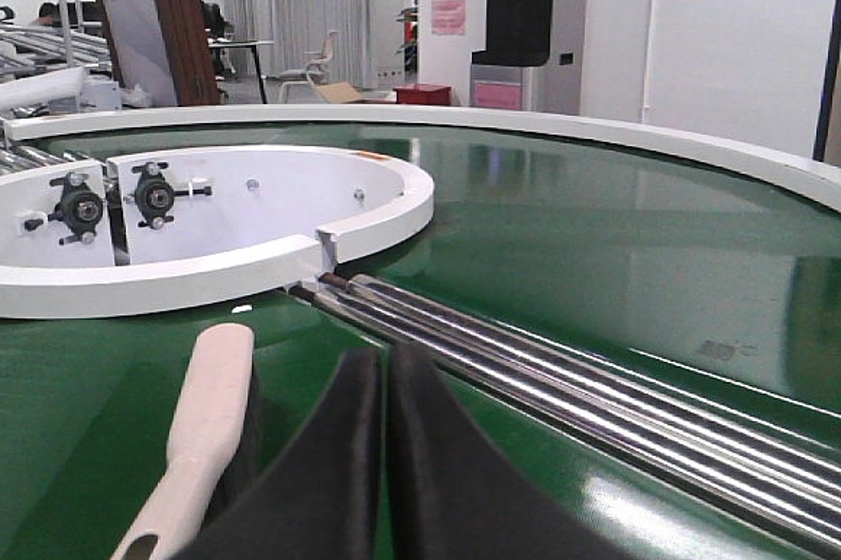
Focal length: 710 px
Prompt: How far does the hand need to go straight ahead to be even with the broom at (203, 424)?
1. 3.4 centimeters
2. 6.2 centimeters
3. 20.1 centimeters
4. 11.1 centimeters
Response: 3

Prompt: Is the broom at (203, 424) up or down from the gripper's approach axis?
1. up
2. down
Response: 2

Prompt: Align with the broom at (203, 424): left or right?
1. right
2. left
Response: 2

